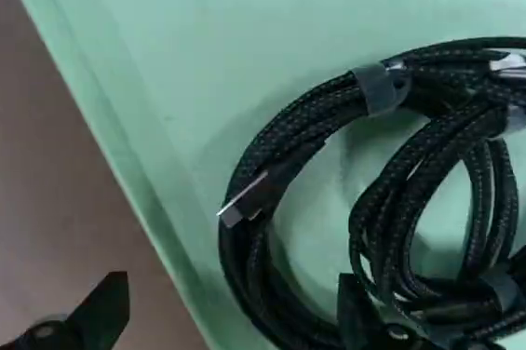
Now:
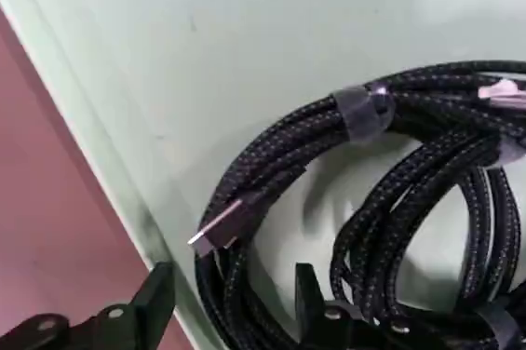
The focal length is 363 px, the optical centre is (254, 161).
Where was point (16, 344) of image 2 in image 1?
on the gripper
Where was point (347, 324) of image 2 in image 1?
on the gripper
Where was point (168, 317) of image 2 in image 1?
on the gripper
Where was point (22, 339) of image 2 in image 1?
on the gripper
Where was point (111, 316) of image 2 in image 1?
on the gripper
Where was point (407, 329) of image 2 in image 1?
on the gripper
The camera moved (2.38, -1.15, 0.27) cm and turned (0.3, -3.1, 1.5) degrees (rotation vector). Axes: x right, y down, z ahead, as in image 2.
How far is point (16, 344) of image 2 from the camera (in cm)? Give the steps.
In image 1: it moves with the camera, so can't triangulate
Depth ≈ 9.2 cm
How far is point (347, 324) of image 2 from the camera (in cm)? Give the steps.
In image 1: it moves with the camera, so can't triangulate
Depth ≈ 10.0 cm
